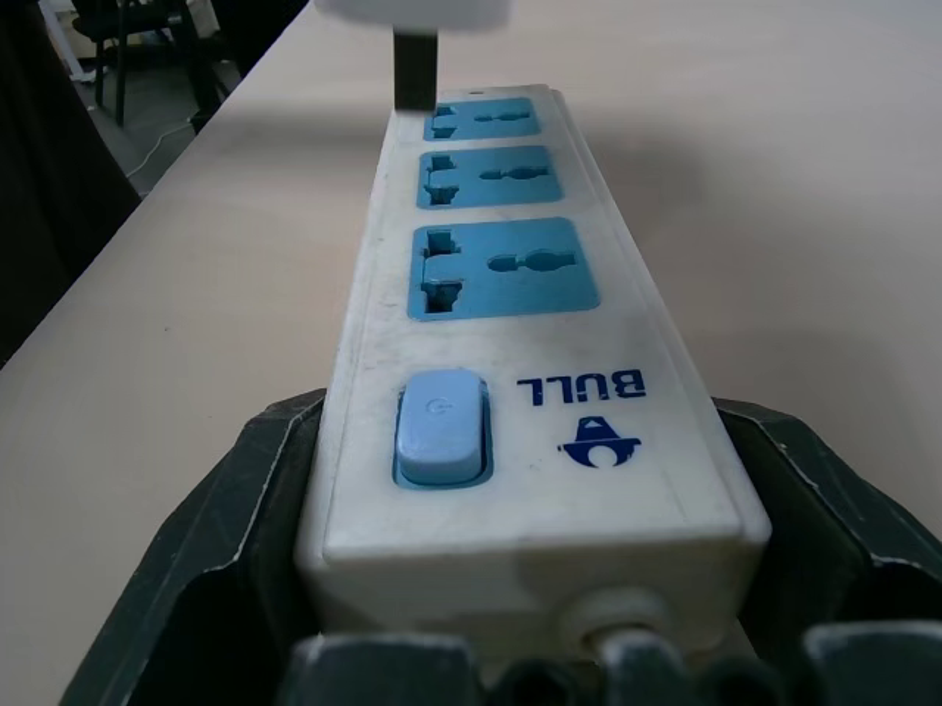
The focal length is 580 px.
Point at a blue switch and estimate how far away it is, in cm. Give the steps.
Position in the image: (443, 411)
Endpoints: (398, 428), (486, 428)
Size in the image = 486 − 398 = 88 px
Physical size ≈ 1.1 cm
Distance = focal length × physical size ÷ size in the image = 580 × 1.1 ÷ 88 = 7.2 cm
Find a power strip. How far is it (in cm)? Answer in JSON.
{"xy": [532, 489], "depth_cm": 6.7}
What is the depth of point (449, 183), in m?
0.130
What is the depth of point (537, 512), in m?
0.065
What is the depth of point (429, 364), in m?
0.081
